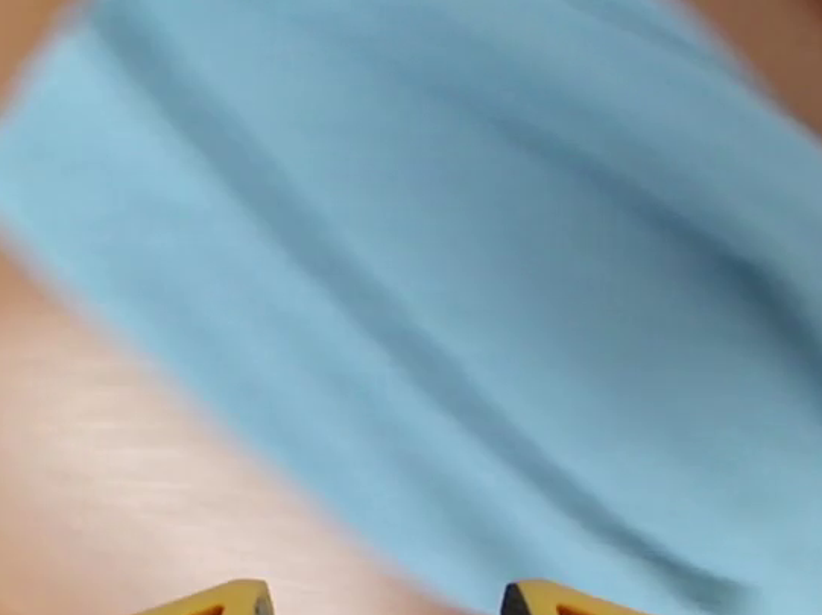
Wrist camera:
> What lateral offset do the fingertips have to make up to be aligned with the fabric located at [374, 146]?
1.3 cm left.
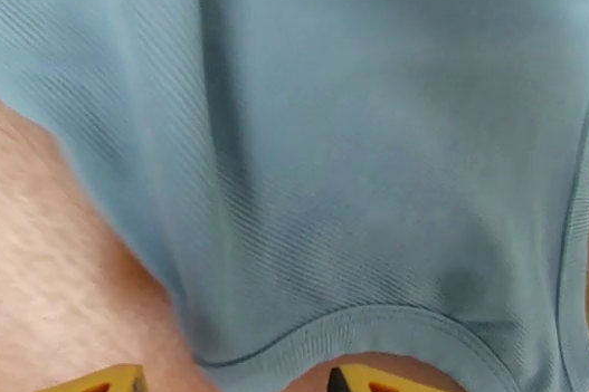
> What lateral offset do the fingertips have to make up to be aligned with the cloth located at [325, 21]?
1.8 cm right.
